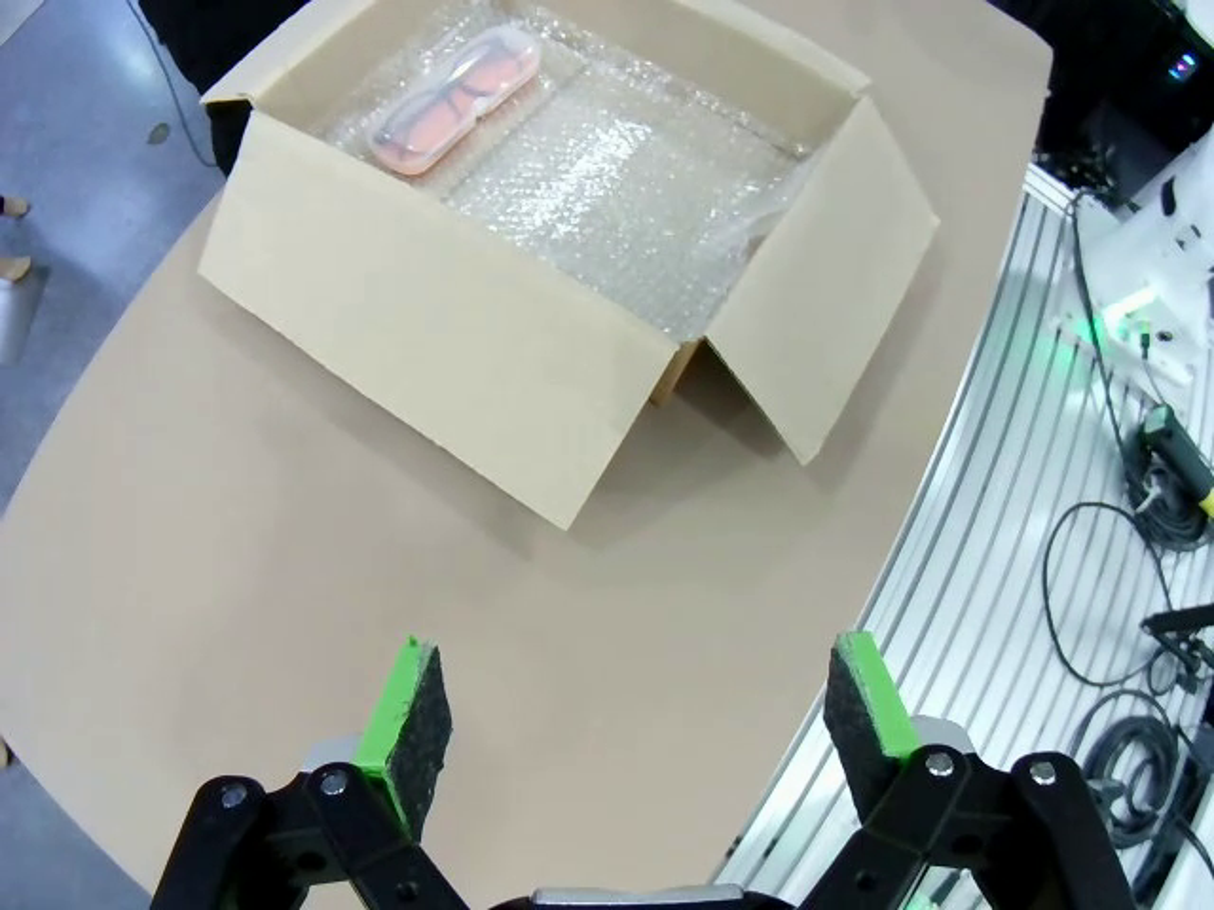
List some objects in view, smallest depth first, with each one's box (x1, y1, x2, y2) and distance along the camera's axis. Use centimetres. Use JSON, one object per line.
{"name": "cardboard box", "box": [199, 0, 937, 529], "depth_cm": 38.5}
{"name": "bubble wrap", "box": [313, 0, 810, 341], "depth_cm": 49.7}

